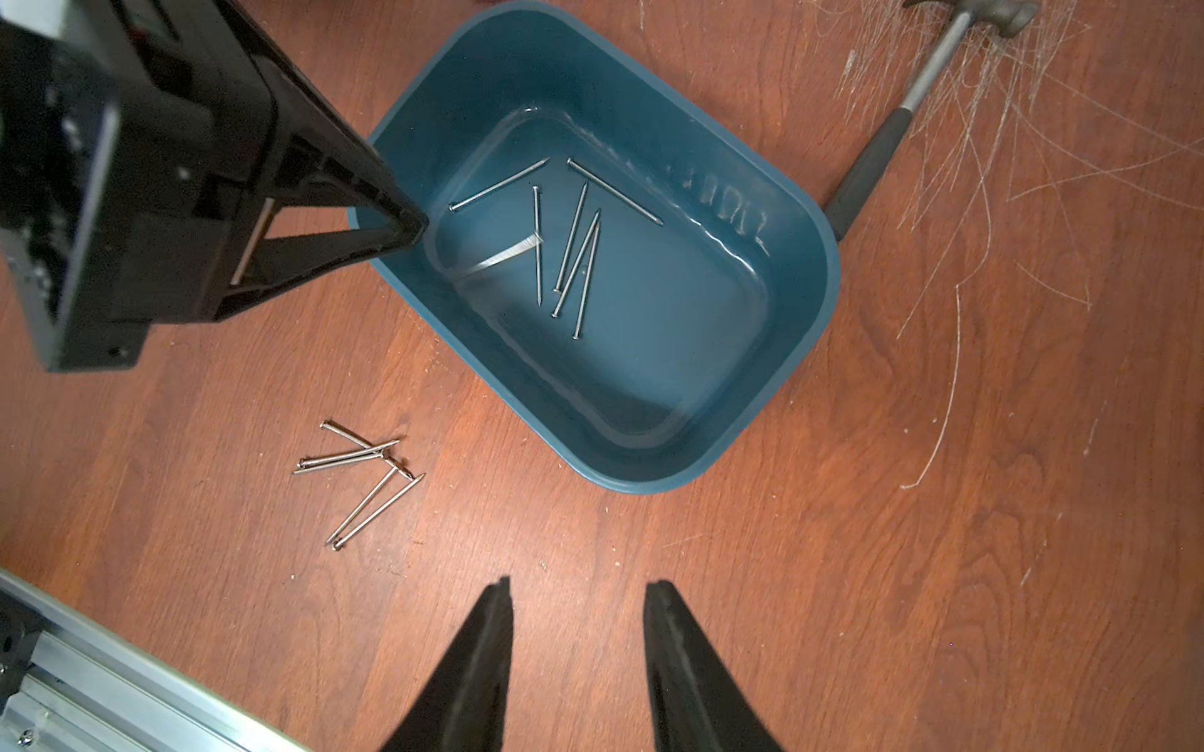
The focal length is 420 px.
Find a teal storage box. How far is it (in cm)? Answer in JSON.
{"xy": [750, 216], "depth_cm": 22.5}
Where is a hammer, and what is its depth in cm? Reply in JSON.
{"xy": [903, 114], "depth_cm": 24.2}
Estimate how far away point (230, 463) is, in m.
0.290
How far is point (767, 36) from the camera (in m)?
0.270
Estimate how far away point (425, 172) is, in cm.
26.5
